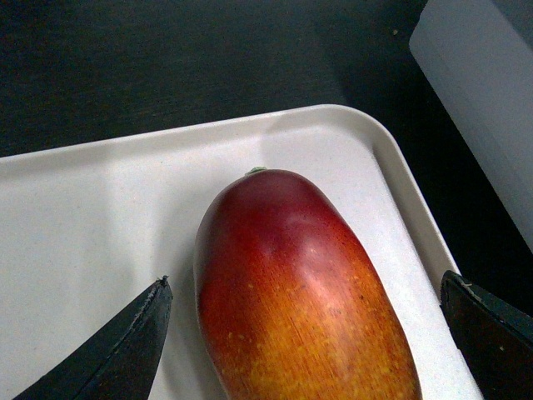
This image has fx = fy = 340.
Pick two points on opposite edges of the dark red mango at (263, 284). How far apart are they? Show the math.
Actual size ≈ 5.7 cm
Edge pixels: (196, 284), (381, 284)
Size in pixels = 381 − 196 = 185 px
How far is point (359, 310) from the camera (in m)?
0.09
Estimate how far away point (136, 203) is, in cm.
16.2
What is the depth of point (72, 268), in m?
0.15
